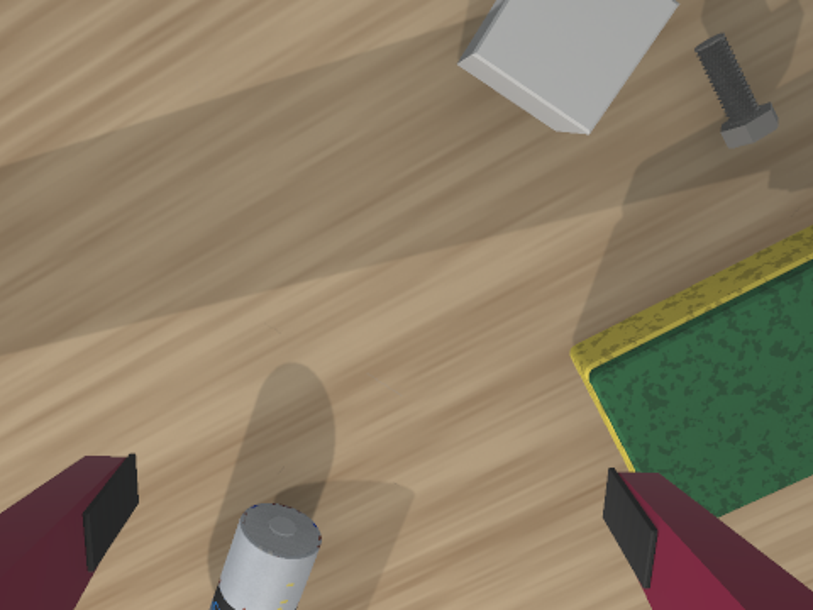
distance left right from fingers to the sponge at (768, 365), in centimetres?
10.3 cm to the right, more or less.

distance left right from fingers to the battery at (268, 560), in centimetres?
3.1 cm to the left, more or less.

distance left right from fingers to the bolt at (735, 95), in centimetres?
9.3 cm to the right, more or less.

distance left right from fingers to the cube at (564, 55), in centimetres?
4.2 cm to the right, more or less.

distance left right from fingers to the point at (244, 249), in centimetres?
3.8 cm to the left, more or less.

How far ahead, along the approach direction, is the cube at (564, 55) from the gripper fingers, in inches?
2.5 in along the approach axis.

